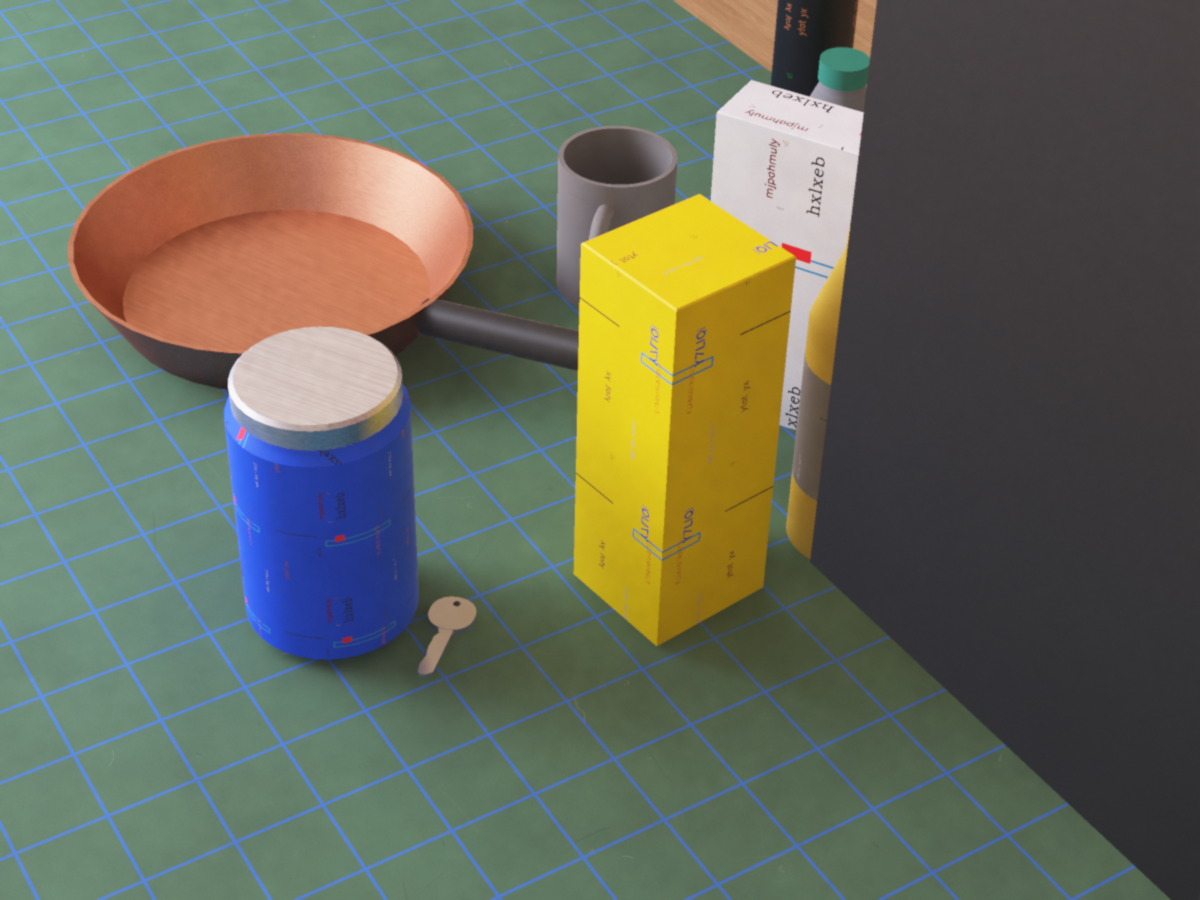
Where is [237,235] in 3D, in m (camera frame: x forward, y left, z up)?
(1.304, 0.230, 0.136)

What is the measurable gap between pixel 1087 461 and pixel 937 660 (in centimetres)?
14.9

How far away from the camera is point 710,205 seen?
0.968 m

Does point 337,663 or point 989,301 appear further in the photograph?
point 337,663

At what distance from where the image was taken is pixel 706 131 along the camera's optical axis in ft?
4.685

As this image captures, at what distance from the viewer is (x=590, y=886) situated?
0.912m

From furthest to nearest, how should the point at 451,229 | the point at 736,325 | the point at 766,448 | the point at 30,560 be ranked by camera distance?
the point at 451,229 > the point at 30,560 > the point at 766,448 > the point at 736,325

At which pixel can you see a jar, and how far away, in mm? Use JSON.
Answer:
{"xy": [323, 491], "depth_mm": 942}

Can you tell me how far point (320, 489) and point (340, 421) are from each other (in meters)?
0.036

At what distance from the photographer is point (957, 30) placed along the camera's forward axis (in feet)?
2.264

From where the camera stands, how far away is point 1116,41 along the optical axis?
62.9 centimetres

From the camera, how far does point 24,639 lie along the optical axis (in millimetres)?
1023

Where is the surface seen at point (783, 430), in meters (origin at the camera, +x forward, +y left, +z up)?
(1.169, -0.104, 0.011)

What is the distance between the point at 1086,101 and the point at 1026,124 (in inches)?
1.21

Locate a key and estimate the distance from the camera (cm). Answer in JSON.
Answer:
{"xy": [447, 625], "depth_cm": 103.4}

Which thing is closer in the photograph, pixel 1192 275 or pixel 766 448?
pixel 1192 275

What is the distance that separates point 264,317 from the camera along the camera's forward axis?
1.235m

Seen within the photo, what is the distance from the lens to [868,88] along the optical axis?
742 mm

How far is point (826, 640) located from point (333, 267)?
1.394 ft
